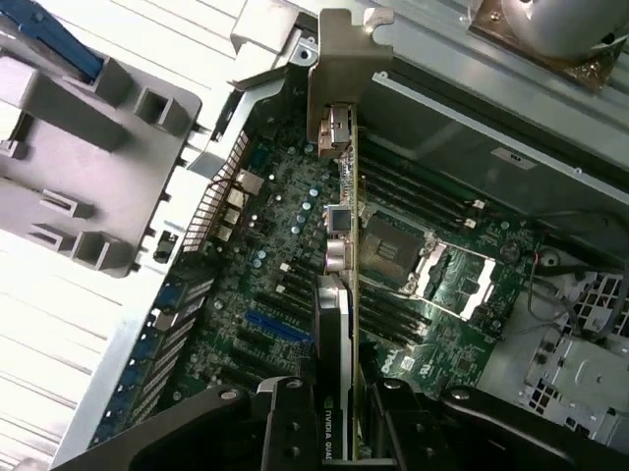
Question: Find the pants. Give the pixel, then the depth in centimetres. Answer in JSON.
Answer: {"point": null, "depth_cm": null}

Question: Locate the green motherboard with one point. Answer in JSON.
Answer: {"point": [285, 246]}

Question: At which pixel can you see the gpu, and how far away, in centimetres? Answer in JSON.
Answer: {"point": [337, 323], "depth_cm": 13.4}

